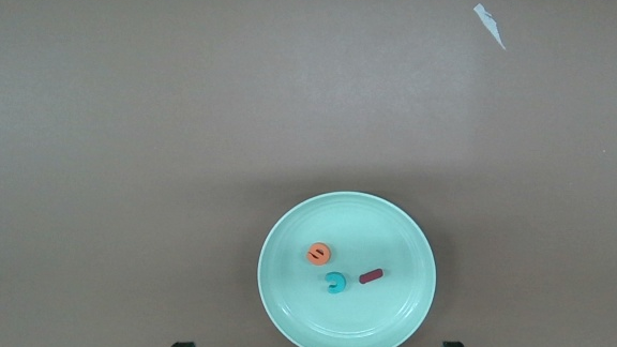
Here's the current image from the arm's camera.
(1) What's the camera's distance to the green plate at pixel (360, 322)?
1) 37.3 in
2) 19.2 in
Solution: 2
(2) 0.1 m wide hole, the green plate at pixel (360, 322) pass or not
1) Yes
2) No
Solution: 2
